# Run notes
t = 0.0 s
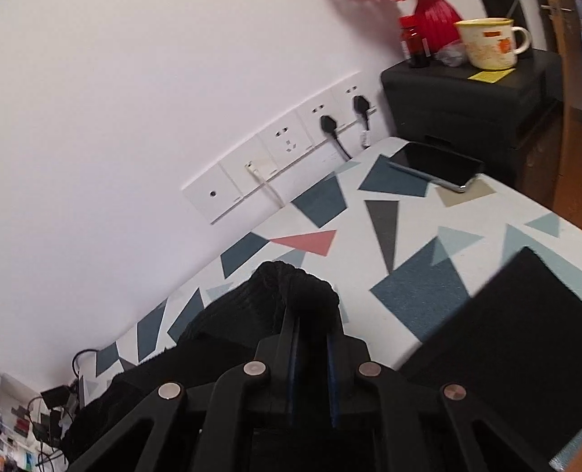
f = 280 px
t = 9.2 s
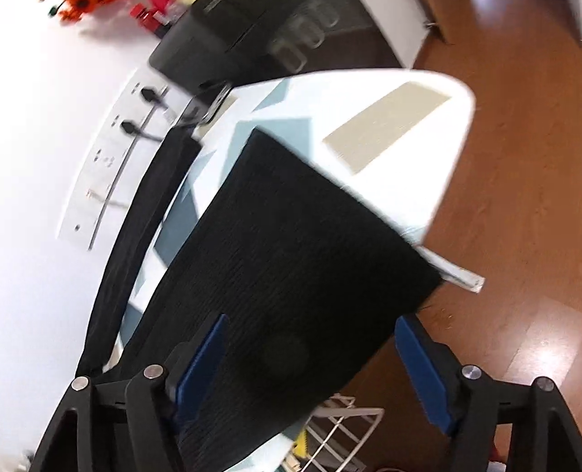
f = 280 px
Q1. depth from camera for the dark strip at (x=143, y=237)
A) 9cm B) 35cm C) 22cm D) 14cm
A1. B) 35cm

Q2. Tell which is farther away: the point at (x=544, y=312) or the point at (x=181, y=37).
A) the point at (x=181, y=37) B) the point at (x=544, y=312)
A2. B) the point at (x=544, y=312)

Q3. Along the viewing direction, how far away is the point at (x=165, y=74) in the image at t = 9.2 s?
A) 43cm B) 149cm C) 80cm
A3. A) 43cm

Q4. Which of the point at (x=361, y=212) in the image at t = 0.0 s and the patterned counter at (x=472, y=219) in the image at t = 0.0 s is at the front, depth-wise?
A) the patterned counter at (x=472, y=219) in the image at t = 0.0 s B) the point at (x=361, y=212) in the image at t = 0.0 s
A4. A) the patterned counter at (x=472, y=219) in the image at t = 0.0 s

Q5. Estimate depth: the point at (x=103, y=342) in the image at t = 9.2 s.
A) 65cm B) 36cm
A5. B) 36cm

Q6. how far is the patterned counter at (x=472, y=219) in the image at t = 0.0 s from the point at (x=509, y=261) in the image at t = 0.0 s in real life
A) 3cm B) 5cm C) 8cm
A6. C) 8cm

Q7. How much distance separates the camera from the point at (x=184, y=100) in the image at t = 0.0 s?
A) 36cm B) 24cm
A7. A) 36cm

